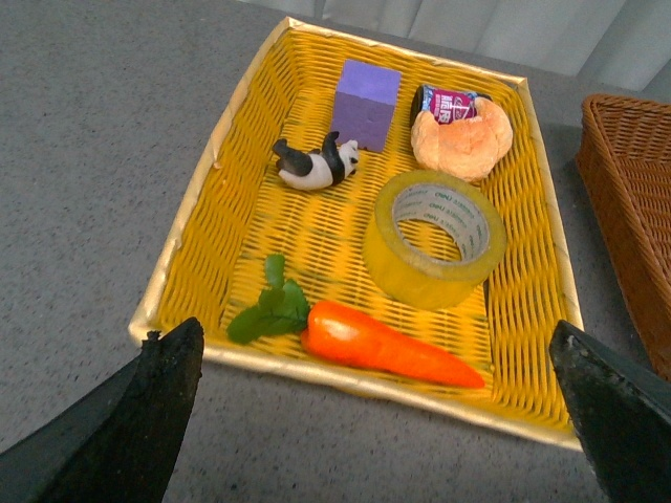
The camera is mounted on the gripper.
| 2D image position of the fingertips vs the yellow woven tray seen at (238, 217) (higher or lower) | Lower |
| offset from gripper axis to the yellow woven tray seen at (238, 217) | Left by 87 mm / down by 74 mm |
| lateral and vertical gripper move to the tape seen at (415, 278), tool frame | Right by 49 mm / down by 99 mm |
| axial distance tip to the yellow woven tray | 230 mm |
